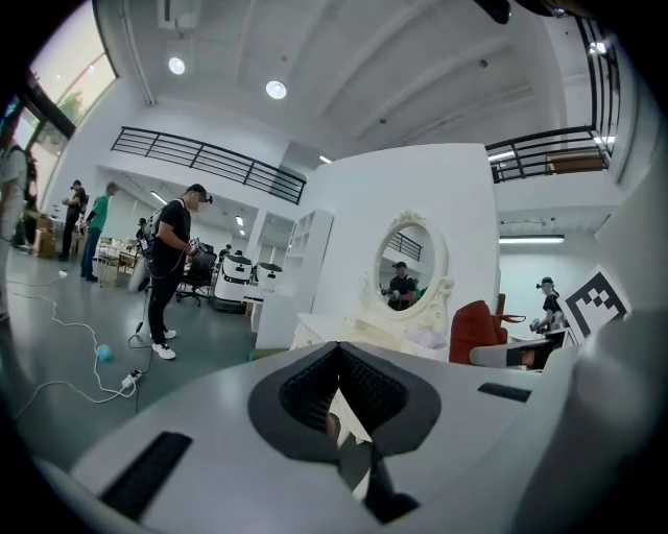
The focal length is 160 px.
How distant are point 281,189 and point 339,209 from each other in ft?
8.799

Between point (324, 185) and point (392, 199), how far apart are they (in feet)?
6.159

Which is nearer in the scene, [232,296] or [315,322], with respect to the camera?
[315,322]

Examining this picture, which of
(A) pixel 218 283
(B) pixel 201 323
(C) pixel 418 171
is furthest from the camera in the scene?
(A) pixel 218 283

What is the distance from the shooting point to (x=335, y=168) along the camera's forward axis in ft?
8.082

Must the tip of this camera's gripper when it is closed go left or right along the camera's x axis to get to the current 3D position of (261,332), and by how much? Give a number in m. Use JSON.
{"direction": "left", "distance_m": 0.815}

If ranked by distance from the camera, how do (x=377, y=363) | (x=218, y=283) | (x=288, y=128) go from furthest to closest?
(x=288, y=128)
(x=218, y=283)
(x=377, y=363)

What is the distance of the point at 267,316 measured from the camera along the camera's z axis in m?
1.607

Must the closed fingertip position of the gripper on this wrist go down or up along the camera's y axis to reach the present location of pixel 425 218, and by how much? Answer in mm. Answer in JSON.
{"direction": "up", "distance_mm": 332}

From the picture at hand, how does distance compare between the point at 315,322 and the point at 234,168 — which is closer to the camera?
the point at 315,322

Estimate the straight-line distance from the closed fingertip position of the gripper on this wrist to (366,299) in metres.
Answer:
1.031

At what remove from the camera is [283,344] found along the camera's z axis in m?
1.687

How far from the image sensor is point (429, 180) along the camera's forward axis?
89.1cm

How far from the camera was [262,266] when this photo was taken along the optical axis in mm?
2965

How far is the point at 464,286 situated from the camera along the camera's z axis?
606 mm

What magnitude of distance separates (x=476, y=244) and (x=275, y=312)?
180.6 cm

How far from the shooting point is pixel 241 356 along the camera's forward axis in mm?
1317

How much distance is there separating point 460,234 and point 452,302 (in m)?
0.350

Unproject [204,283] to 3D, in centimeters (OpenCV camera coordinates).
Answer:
(-250.0, 33.3, 249.7)

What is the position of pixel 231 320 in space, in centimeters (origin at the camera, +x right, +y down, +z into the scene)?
(-162.3, 86.1, 213.3)

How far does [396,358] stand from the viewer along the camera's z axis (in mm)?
78

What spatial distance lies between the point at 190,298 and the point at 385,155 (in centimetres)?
391.7

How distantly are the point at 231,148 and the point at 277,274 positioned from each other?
3.559 meters

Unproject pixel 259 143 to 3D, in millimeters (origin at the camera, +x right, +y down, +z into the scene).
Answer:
(-2090, -3382, 3459)

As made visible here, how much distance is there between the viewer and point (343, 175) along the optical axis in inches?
82.31

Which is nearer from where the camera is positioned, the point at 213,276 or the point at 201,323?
the point at 201,323

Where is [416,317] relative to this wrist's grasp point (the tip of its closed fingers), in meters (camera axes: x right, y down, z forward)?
(0.420, 0.219, 0.642)
